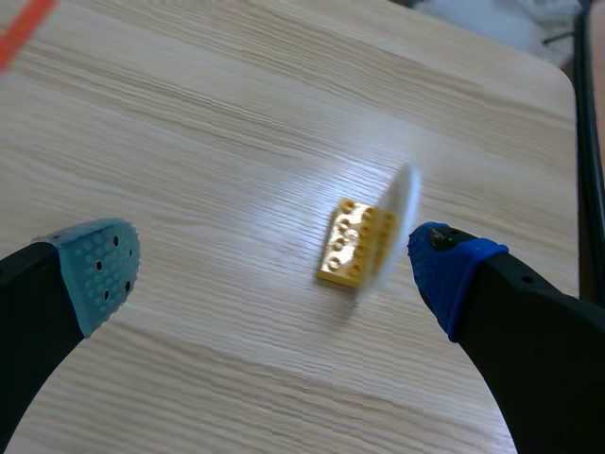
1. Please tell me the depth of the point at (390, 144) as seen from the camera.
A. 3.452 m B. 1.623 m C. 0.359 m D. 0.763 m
C
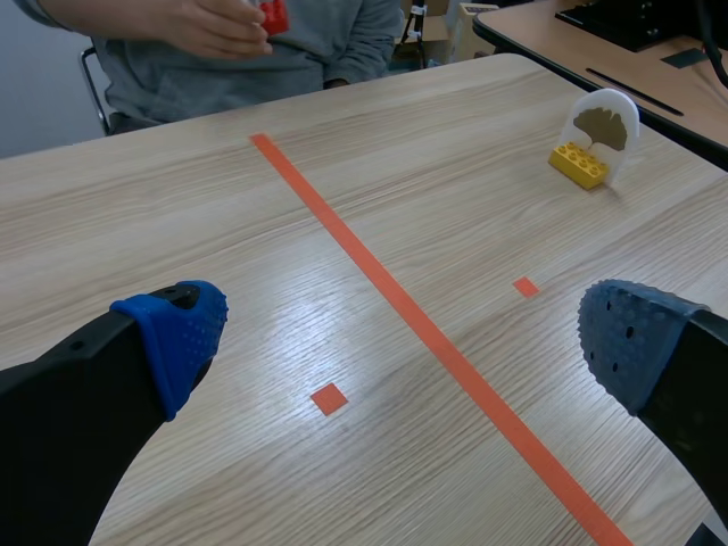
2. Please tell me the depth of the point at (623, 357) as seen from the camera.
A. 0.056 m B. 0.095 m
B
